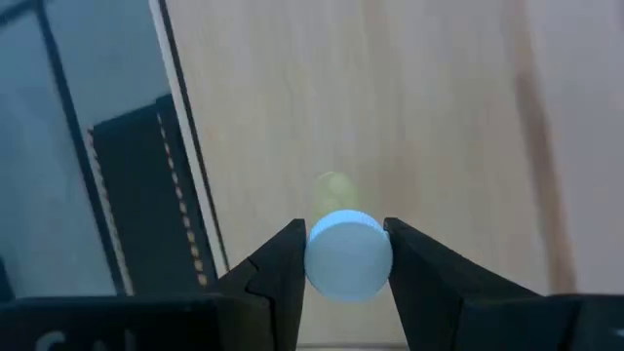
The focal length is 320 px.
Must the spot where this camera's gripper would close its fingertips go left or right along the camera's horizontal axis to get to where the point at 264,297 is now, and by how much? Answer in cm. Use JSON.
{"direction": "left", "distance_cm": 1.9}

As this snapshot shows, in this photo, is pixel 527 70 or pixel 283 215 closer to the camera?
pixel 527 70

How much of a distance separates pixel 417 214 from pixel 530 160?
0.202 ft

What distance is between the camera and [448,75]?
6.45 inches

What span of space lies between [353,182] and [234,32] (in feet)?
0.399

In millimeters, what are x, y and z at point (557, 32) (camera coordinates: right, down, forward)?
(114, -69, 147)

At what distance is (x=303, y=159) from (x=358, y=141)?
1.40 inches

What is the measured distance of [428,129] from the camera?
0.170 m

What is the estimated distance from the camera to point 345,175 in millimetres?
187

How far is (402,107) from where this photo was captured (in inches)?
6.82

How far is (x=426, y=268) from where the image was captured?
0.072 metres

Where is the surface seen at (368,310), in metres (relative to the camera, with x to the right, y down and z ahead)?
(0.032, 0.080, 0.191)

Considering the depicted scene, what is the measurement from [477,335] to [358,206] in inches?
5.25

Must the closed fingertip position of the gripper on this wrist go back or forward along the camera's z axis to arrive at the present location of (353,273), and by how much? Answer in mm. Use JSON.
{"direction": "back", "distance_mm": 21}

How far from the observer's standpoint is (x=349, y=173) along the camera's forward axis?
18.6cm

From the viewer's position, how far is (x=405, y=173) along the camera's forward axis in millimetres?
176

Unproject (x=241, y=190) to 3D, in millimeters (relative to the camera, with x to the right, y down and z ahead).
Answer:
(-49, 8, 212)

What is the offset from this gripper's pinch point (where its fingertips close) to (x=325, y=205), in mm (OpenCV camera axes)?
(-4, -3, 84)

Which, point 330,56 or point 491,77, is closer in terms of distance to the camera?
point 491,77

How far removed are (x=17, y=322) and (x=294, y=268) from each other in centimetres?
5.4

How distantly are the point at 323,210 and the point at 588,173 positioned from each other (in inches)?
5.34

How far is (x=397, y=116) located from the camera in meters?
0.174

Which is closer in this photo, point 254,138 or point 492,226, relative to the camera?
point 492,226

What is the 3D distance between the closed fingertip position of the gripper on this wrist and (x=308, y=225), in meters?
0.090

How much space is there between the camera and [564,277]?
15.8 cm
